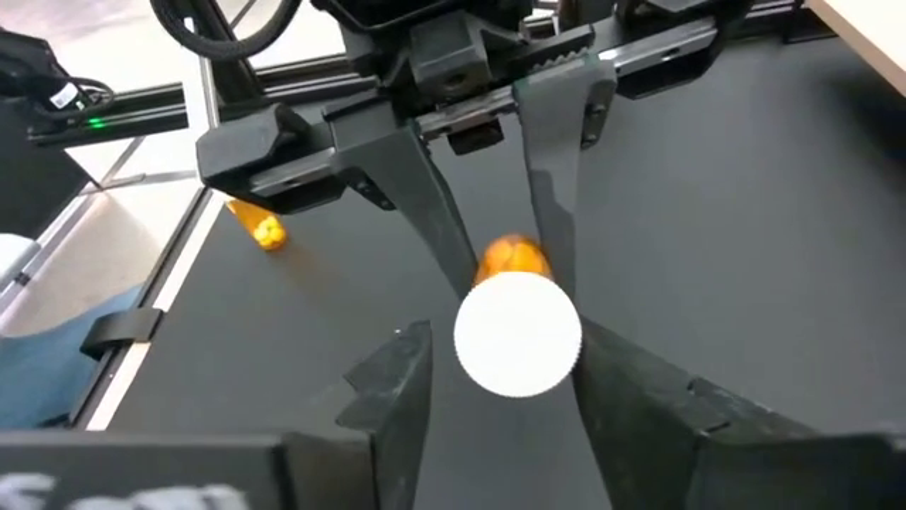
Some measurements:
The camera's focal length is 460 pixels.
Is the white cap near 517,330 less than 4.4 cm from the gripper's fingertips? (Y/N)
Y
